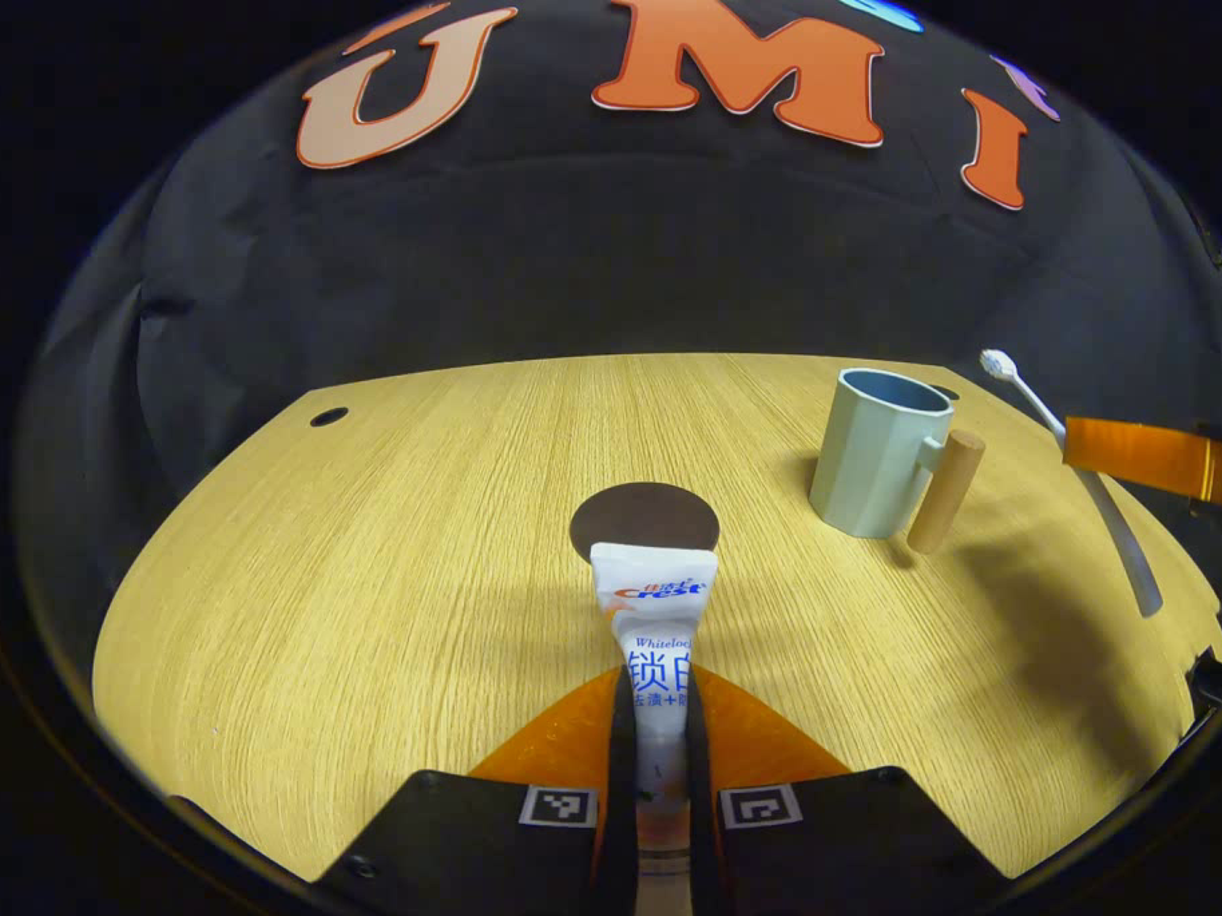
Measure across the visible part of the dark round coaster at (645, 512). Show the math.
Real span ≈ 9.3 cm
Opposite edges: (570, 524), (714, 512)
Span in pixels = √((714 − 570)² + (524 − 512)²) = 144 px
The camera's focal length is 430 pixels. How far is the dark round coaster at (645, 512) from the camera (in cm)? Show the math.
Depth = focal length × real span / span in pixels = 430 × 9.3 / 144 = 27.8 cm
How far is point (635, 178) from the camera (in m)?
0.36
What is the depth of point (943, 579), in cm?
22.0
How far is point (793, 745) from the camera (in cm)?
8.6
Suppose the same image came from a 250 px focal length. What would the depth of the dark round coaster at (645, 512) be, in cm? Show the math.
Depth = focal length × real span / span in pixels = 250 × 9.3 / 144 = 16.1 cm
